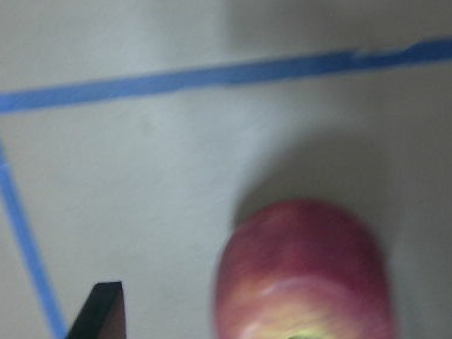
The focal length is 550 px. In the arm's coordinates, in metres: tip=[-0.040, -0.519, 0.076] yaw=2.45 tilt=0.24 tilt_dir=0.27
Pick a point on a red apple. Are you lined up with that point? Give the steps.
Red apple: pixel (304, 294)
Going straight down, the gripper lands at: (301, 163)
Offset right in the image ≈ 0.004 m
Offset up in the image ≈ -0.024 m
Image right, in the arm's axes = (cos(yaw), sin(yaw)) = (cos(2.45), sin(2.45)) = (-0.770, 0.638)
Image up, in the arm's axes = (-sin(yaw), cos(yaw)) = (-0.638, -0.770)
Move = offset right * image right + offset up * image up = 0.004 * (-0.770, 0.638) + (-0.024) * (-0.638, -0.770) = (0.012, 0.021) m
New position = tip + move = (-0.040, -0.519) + (0.012, 0.021) = (-0.028, -0.498) m
Length of the move = sqrt(0.012^2 + 0.021^2) = 0.024 m
Lined up (within 0.02 m)? 0.024 >= 0.02, so no
